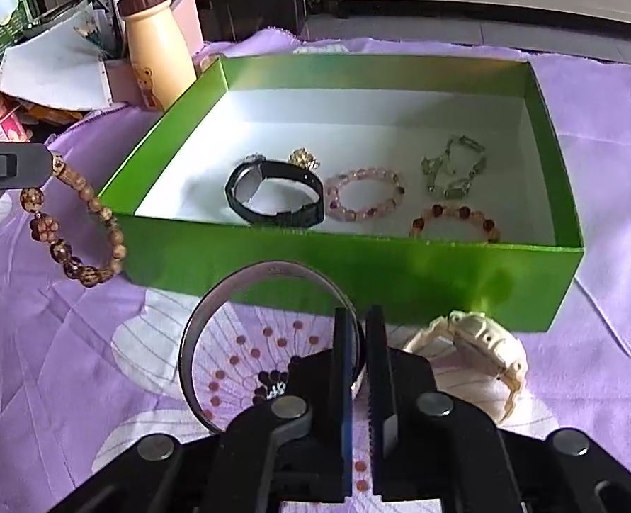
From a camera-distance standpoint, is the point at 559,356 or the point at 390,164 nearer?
the point at 559,356

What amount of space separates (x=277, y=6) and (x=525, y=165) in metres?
1.607

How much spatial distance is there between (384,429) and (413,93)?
1.059 ft

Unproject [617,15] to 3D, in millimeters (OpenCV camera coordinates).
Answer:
(1275, -1001, 1309)

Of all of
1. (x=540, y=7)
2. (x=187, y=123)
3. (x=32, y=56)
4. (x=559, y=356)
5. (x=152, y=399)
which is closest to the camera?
(x=559, y=356)

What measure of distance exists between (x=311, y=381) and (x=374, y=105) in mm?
316

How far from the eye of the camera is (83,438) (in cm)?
22.2

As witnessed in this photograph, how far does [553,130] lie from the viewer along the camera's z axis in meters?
0.228

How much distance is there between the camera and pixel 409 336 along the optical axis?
241 millimetres

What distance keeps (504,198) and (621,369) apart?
0.151 metres

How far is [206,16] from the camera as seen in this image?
203.1cm

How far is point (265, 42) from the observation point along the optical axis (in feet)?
1.759

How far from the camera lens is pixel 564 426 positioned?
18.8 centimetres

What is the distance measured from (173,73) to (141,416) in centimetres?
36.8

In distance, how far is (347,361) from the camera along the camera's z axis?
3.91 inches

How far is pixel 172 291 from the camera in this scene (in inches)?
11.30

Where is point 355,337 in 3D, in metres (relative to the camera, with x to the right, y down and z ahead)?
(0.010, 0.022, 0.116)

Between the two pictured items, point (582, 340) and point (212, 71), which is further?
point (212, 71)

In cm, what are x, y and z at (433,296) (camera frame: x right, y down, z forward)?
(6.0, 2.1, 21.7)

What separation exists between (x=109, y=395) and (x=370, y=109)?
30.7cm

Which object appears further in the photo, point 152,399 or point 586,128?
point 586,128

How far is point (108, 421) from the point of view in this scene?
9.01 inches

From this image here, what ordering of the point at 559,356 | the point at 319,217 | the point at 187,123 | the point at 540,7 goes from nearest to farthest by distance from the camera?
the point at 559,356, the point at 319,217, the point at 187,123, the point at 540,7
